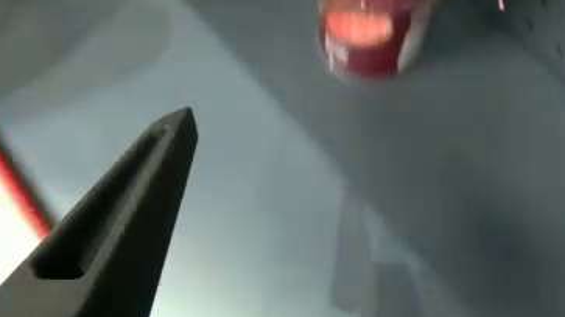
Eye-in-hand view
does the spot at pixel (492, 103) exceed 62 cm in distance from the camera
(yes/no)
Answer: no
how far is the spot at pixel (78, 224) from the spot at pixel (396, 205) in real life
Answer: 22.1 cm
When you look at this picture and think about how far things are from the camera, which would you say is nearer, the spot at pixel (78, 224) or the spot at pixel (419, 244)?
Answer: the spot at pixel (78, 224)
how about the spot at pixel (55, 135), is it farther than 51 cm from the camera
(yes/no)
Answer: no
